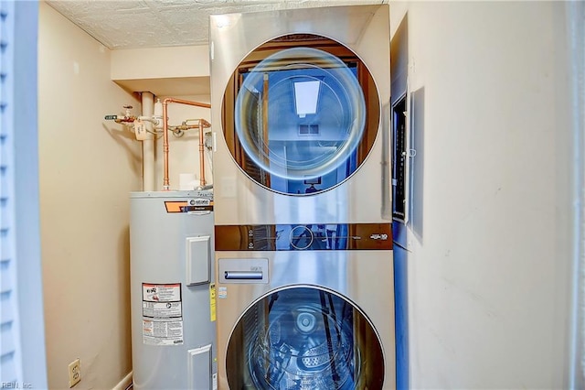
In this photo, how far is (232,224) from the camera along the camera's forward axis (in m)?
0.99

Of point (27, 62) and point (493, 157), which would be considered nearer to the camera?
point (27, 62)

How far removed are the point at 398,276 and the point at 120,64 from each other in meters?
1.92

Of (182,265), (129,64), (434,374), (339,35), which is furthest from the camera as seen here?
(129,64)

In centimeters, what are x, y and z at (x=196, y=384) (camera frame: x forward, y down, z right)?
(133, 94, -48)

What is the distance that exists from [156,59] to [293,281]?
1.55 m

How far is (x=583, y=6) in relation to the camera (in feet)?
1.17

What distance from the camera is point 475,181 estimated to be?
22.4 inches

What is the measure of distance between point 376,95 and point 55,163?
1459mm

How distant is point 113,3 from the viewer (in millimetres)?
1228

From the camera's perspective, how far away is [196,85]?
5.81 feet

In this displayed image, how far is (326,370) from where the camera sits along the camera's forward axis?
40.3 inches

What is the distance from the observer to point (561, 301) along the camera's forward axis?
0.38 metres

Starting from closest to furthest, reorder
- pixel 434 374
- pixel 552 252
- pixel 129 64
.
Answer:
pixel 552 252 → pixel 434 374 → pixel 129 64

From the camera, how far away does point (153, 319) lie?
1351 mm

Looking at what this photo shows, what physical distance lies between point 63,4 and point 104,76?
399mm

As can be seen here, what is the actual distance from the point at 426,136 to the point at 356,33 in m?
0.45

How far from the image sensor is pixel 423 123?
0.82 meters

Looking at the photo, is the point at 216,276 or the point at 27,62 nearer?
the point at 27,62

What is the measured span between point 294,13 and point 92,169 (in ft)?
4.36

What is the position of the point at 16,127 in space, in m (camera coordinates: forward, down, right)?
(0.41, -0.10, -0.42)

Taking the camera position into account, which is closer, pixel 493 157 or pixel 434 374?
pixel 493 157

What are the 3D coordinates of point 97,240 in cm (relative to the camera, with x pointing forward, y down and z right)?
(150, 25, -109)
